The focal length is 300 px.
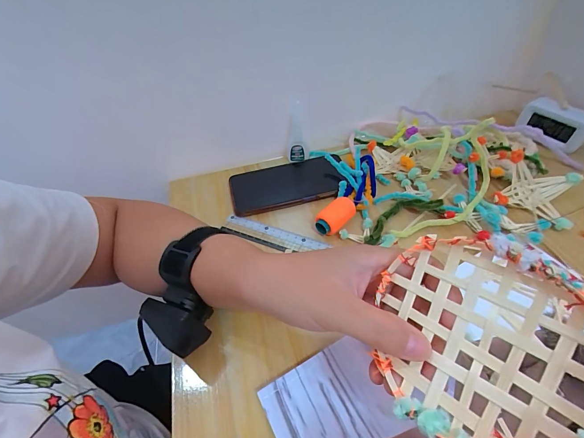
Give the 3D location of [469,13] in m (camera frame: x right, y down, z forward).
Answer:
(0.179, -0.208, 0.303)

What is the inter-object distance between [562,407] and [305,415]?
166mm

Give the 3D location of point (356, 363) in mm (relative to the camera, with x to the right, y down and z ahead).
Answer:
(56, 127, 258)

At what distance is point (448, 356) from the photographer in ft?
0.52

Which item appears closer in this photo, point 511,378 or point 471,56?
point 511,378

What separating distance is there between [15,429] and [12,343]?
0.05m

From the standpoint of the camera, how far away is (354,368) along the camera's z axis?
0.837 feet

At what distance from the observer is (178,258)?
24.9cm

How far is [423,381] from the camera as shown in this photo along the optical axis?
0.16 metres

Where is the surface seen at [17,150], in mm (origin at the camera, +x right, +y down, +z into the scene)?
(-433, -108, 463)

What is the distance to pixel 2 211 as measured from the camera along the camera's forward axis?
20.6cm

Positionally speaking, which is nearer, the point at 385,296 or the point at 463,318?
the point at 463,318

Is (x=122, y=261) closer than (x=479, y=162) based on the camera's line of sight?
Yes

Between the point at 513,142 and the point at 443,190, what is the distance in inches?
5.34

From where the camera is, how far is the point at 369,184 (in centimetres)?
38.5

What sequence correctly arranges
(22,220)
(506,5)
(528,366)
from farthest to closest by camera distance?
1. (506,5)
2. (22,220)
3. (528,366)

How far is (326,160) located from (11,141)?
19.16 inches

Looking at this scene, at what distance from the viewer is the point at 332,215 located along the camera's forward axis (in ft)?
1.15

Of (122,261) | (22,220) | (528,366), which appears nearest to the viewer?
(528,366)

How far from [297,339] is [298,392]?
0.150 feet

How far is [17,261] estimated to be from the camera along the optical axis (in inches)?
8.04

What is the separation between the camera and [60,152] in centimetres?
46.2

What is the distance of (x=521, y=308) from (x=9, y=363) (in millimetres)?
288
